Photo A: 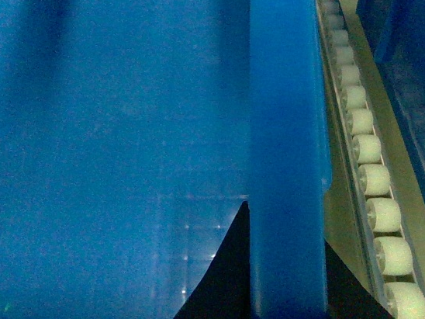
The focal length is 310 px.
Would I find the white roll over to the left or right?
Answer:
Right.
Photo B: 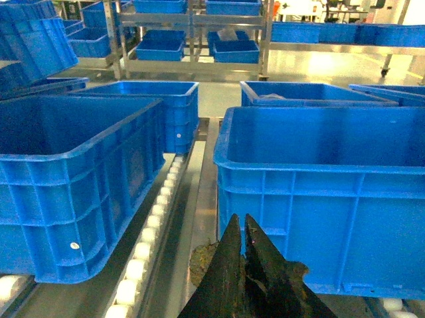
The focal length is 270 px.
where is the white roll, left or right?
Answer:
Left.
